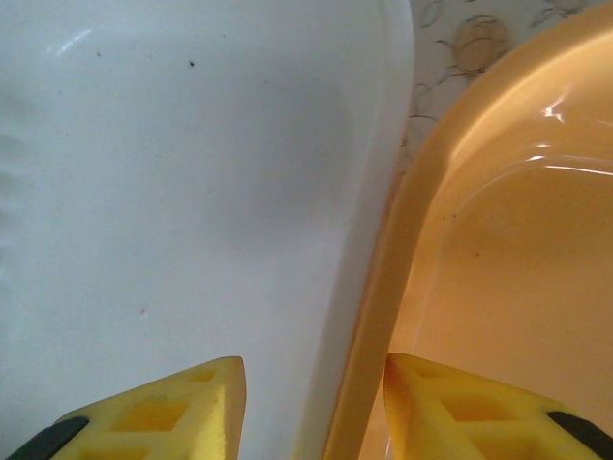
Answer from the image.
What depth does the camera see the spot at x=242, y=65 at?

~13.8 cm.

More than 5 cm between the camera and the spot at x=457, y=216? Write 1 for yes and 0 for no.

1

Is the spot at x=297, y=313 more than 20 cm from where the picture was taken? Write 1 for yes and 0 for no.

0

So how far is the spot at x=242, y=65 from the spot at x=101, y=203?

~7.7 cm.

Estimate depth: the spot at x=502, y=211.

~12.0 cm.

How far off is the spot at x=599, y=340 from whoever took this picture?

~11.5 cm.

